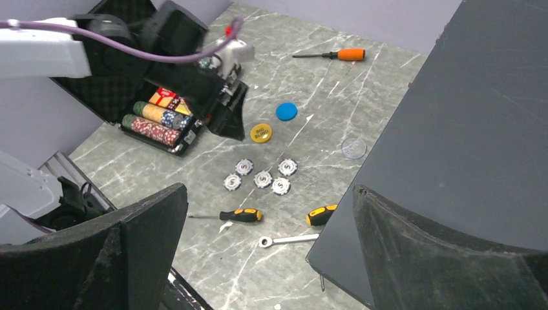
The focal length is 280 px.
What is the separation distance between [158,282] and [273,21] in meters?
0.860

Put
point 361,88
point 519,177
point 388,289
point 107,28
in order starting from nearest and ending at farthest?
1. point 388,289
2. point 519,177
3. point 107,28
4. point 361,88

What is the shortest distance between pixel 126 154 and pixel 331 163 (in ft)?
1.671

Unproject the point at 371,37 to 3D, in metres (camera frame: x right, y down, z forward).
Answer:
(0.240, -0.300, 0.722)

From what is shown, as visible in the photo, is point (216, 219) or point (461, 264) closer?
point (461, 264)

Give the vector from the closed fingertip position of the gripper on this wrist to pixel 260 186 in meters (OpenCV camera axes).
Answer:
(-0.033, 0.048, 0.430)

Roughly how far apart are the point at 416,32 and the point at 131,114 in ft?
2.351

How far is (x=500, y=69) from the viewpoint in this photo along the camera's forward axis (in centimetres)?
23.5

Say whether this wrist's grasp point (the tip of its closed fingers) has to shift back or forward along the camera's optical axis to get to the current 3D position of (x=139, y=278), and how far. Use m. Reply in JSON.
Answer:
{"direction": "back", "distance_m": 0.050}

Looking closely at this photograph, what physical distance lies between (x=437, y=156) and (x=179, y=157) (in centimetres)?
57.7

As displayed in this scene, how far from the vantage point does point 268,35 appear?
81.7cm

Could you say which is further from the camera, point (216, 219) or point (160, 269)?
point (216, 219)

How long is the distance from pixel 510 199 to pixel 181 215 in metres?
0.208

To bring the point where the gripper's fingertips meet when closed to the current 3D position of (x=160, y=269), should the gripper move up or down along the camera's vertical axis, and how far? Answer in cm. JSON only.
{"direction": "down", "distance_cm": 3.0}

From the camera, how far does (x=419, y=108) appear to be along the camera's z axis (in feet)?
0.768

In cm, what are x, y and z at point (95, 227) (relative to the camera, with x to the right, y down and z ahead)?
(-5.6, 2.3, 8.5)

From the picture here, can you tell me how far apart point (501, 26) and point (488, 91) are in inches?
3.17

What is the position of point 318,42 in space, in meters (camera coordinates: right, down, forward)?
(0.108, -0.303, 0.759)

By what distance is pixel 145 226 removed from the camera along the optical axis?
0.103 meters

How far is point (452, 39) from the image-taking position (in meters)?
0.263

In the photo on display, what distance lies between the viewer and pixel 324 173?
0.566 m

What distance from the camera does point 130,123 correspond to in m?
0.694

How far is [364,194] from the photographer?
0.127 metres

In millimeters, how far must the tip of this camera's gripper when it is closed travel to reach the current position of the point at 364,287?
95

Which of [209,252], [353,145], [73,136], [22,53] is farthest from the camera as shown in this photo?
[73,136]

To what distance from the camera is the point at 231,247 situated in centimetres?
53.2
